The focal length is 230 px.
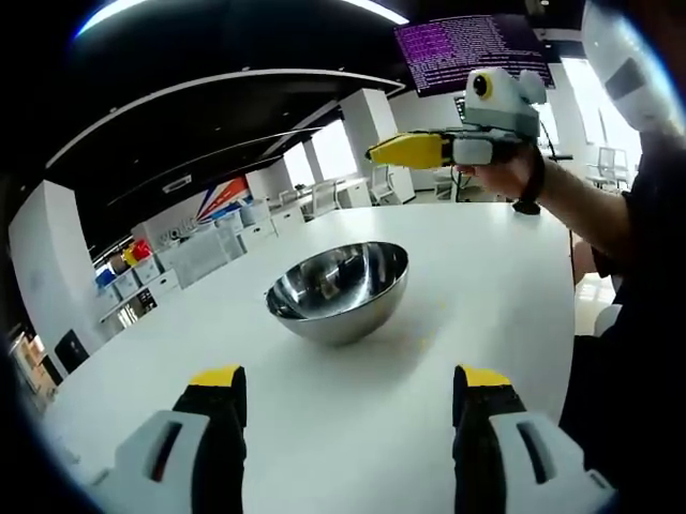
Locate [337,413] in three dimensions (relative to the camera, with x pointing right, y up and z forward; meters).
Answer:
(-0.014, -0.160, 0.198)

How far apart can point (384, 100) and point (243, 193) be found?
5050 millimetres

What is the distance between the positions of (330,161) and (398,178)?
209.6 cm

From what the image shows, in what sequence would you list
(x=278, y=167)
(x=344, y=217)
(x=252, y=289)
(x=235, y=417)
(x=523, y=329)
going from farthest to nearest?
1. (x=278, y=167)
2. (x=344, y=217)
3. (x=252, y=289)
4. (x=523, y=329)
5. (x=235, y=417)

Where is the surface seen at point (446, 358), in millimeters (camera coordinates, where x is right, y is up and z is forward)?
(108, -110, 223)

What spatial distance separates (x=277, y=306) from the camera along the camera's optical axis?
29.9 centimetres

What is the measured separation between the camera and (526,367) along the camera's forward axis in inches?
6.39

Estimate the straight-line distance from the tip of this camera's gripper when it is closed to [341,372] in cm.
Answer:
15.5

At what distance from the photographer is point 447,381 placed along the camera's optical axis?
7.66 inches

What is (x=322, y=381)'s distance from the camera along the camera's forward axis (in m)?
0.246

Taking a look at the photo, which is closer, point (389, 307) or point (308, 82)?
point (389, 307)

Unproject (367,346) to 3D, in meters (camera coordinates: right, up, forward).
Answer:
(0.021, -0.112, 0.283)

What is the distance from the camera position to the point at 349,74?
104.75 inches

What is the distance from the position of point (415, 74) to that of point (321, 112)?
4.510 metres

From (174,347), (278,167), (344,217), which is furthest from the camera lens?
(278,167)

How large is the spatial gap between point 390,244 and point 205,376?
0.302 m

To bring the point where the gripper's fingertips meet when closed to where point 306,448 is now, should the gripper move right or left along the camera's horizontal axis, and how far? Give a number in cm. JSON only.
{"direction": "left", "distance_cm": 4.2}

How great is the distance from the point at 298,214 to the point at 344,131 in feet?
10.957

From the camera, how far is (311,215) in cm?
265.8

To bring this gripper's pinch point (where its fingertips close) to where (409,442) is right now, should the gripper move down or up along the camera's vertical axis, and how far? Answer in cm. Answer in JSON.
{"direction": "down", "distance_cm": 10.9}

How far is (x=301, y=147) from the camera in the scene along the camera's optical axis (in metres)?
5.504

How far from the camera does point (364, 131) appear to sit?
3.790 metres

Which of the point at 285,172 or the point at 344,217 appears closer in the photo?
the point at 344,217

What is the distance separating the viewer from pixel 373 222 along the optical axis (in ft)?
2.784

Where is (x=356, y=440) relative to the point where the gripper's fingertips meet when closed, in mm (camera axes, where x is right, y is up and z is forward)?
(8, -118, 39)

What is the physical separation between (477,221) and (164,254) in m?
2.385

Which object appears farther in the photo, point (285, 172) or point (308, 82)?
point (285, 172)
